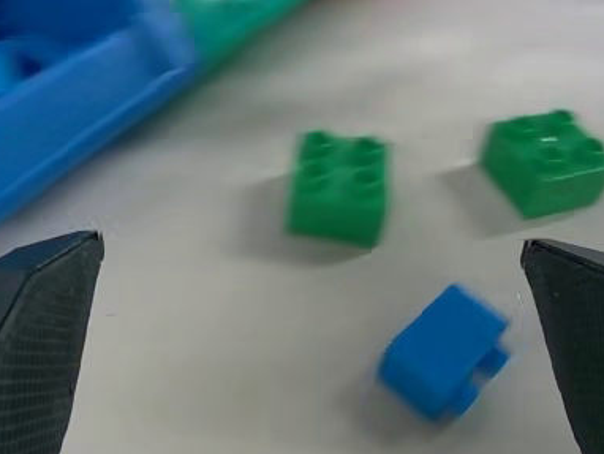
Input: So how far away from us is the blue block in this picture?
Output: That's 16.3 centimeters.
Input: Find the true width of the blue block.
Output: About 3.5 centimeters.
